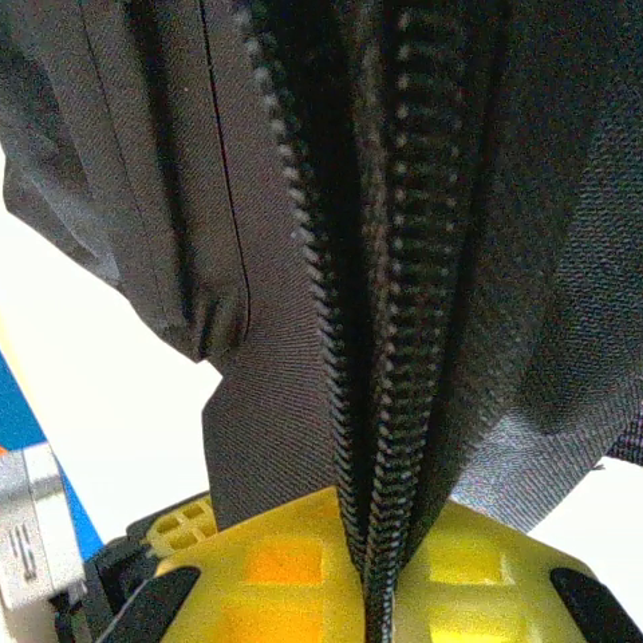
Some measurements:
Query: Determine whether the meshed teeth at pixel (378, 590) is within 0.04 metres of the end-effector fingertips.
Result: Yes
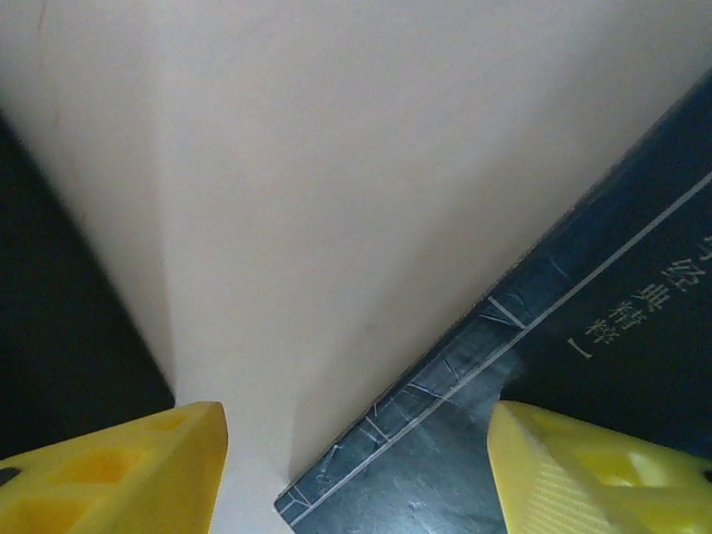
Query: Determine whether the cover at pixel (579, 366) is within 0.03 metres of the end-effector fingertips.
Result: No
